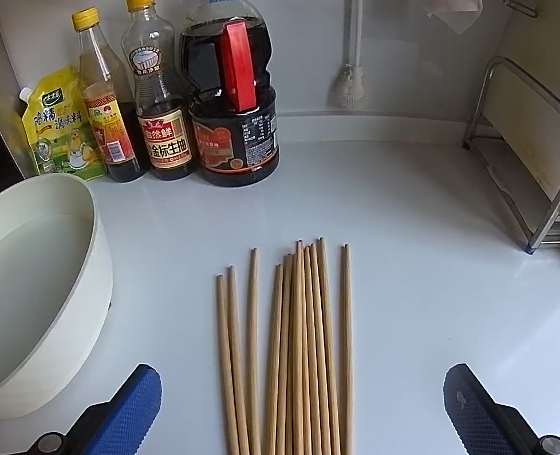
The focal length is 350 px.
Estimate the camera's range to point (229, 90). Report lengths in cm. 34.7
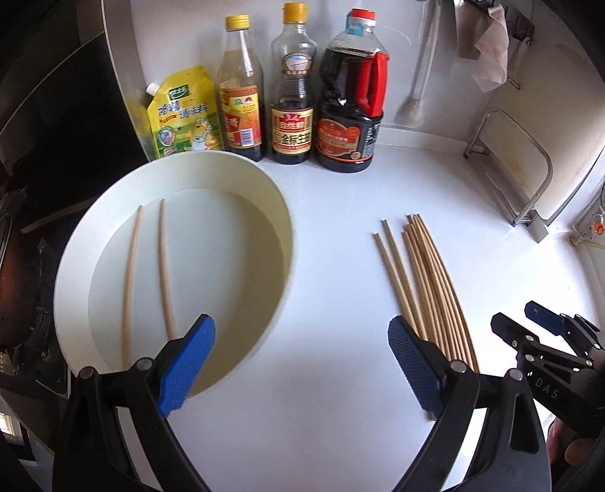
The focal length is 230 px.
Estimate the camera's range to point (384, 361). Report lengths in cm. 20.8
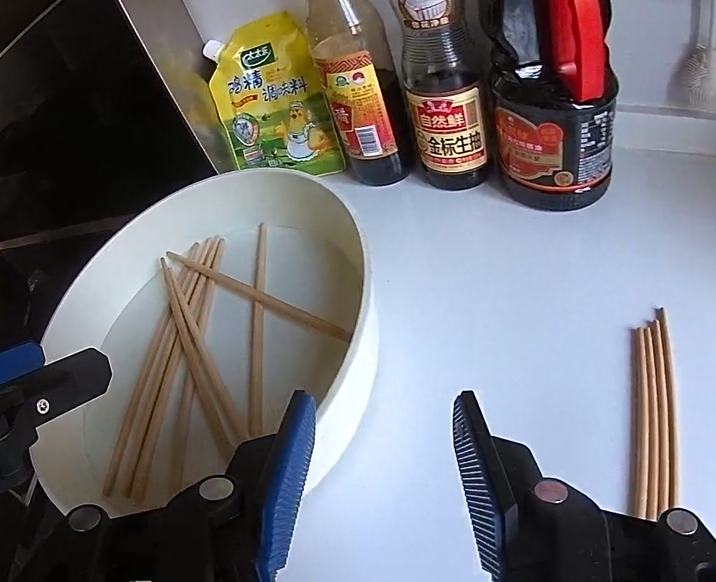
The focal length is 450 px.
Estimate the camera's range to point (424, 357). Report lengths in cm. 29.2
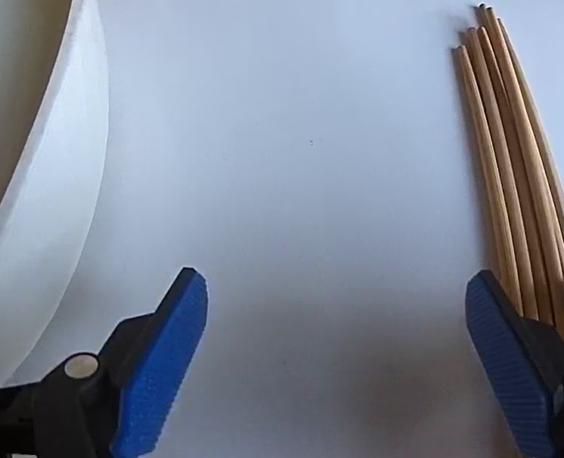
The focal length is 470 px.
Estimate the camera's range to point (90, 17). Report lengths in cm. 13.3
